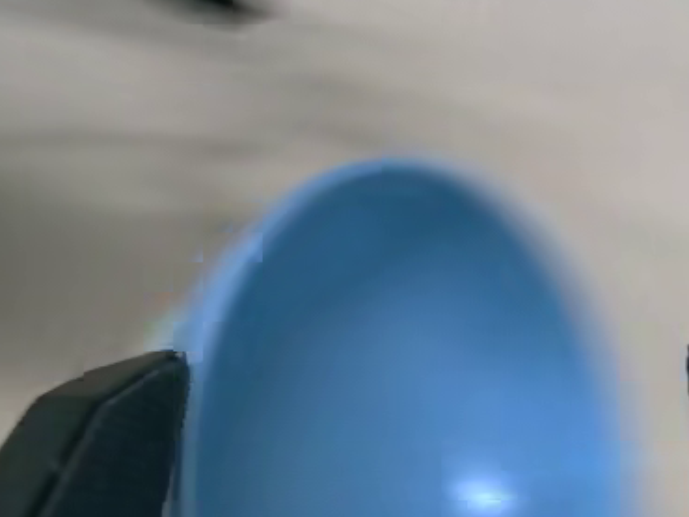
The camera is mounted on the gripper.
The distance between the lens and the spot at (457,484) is 19.2 cm.
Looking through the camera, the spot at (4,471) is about 6.8 cm away.
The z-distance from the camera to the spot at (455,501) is 18.9 cm.
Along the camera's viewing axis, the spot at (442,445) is 19.5 cm out.
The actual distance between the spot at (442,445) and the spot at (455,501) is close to 1.5 cm.
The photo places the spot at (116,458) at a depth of 7.6 cm.
